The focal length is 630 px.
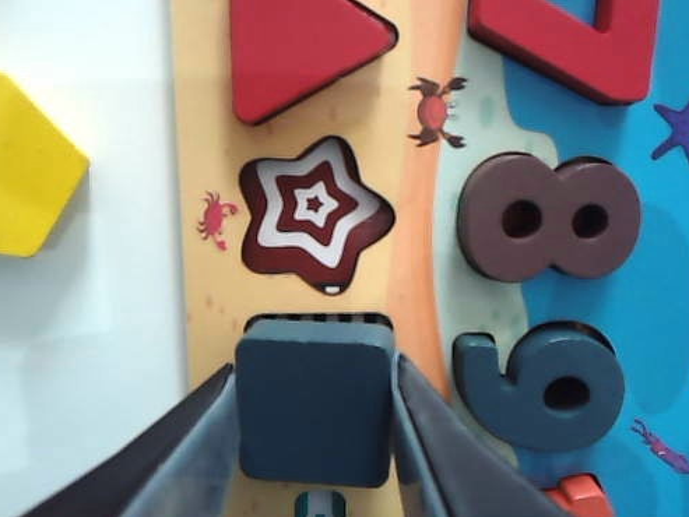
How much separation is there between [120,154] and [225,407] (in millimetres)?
65

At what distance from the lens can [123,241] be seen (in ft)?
0.47

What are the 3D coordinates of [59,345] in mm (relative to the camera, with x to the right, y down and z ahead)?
(-65, 20, 145)

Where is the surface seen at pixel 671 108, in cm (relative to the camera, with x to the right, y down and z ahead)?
(7.3, -3.3, 14.2)

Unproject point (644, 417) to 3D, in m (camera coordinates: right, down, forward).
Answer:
(0.074, 0.039, 0.155)

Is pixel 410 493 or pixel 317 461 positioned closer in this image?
pixel 410 493

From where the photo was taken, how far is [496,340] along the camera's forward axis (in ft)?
0.48

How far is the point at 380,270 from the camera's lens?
0.14 m

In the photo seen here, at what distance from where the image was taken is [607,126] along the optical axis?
14.2 cm

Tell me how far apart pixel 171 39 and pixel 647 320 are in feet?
0.41

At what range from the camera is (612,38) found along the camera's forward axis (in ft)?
0.43

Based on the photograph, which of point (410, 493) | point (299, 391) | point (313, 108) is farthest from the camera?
point (313, 108)

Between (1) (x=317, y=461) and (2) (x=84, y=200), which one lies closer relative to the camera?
(1) (x=317, y=461)

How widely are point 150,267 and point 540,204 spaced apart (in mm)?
87

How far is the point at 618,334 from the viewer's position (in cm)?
15.0

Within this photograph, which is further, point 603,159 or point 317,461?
point 603,159

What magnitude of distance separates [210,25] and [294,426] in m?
0.08

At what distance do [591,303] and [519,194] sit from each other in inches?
1.35

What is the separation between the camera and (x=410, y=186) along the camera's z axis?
141 millimetres

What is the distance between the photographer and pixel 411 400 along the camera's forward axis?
0.10 meters

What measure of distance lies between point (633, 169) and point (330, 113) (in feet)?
0.23

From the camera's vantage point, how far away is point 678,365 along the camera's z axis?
0.503 ft

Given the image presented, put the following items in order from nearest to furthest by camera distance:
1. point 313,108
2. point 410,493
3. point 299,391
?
point 410,493 → point 299,391 → point 313,108
